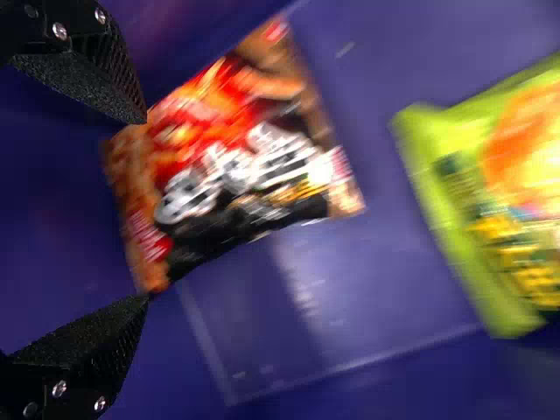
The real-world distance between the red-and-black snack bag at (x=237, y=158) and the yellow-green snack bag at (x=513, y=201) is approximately 8 inches.
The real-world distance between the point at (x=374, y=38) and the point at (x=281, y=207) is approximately 6 inches.
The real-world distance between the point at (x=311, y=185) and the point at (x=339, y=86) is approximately 4 inches.
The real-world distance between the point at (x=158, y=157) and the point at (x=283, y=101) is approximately 5 inches.
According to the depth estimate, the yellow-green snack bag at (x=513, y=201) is 9 inches from the camera.
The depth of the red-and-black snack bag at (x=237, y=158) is 11 inches.
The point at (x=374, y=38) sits 11 inches from the camera.
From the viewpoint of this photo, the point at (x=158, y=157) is 12 inches away.
